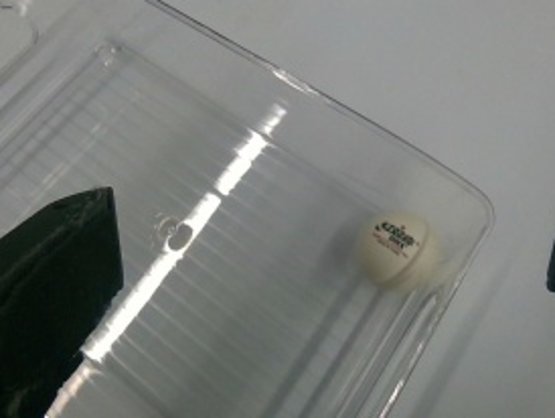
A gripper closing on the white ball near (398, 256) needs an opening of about 4 centimetres.
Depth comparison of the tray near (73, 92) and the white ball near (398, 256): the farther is the tray.
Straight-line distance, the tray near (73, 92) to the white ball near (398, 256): 23 centimetres.
